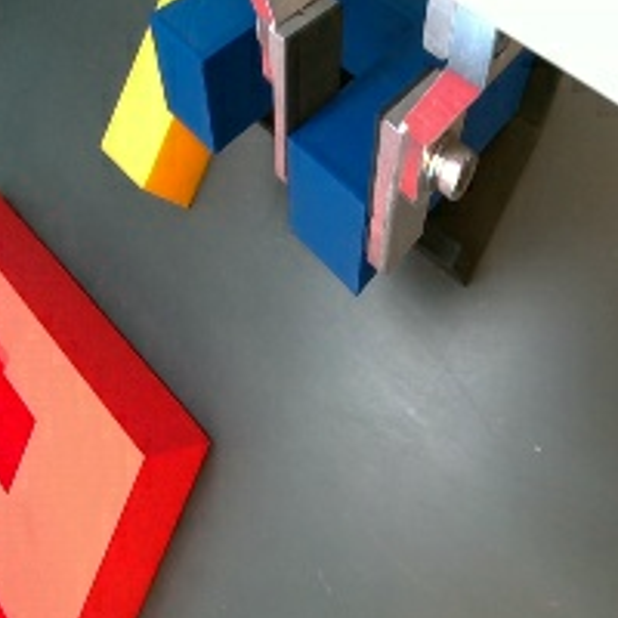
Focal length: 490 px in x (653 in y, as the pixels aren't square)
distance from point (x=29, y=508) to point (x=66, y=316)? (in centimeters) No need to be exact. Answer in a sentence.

Taking depth into account, point (x=29, y=508) and point (x=66, y=316) are 8 cm apart.

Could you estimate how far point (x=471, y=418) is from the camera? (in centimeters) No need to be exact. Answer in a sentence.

In camera coordinates, point (x=471, y=418) has a depth of 21 cm.

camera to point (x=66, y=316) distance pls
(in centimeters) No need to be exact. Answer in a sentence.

Along the camera's viewing axis, point (x=66, y=316) is 26 cm out.

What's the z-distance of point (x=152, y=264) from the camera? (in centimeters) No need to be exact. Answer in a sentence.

The range from the camera to point (x=152, y=264) is 28 cm.

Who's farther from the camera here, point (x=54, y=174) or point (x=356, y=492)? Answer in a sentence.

Out of point (x=54, y=174) and point (x=356, y=492), the one further from the camera is point (x=54, y=174).

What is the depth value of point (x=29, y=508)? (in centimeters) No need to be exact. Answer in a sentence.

The range from the camera to point (x=29, y=508) is 24 cm.

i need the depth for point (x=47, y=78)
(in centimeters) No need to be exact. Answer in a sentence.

Relative to the camera, point (x=47, y=78) sits at a depth of 33 cm.

